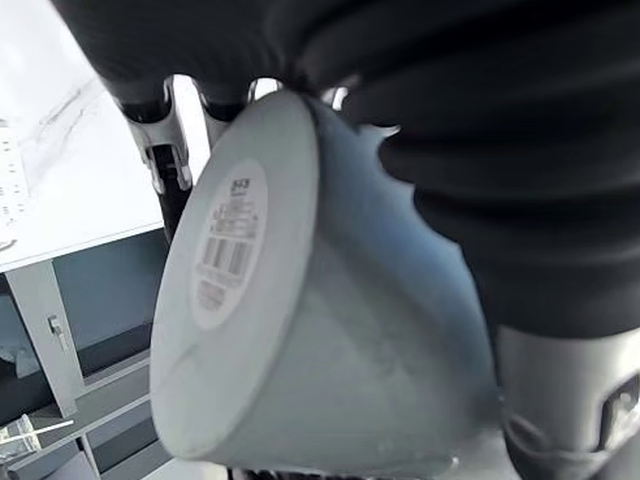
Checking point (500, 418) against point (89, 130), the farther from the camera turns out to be point (89, 130).
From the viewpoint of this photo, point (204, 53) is 3 inches away.
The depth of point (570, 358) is 3 inches.
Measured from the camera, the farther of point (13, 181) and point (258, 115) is point (13, 181).
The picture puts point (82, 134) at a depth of 27 inches.
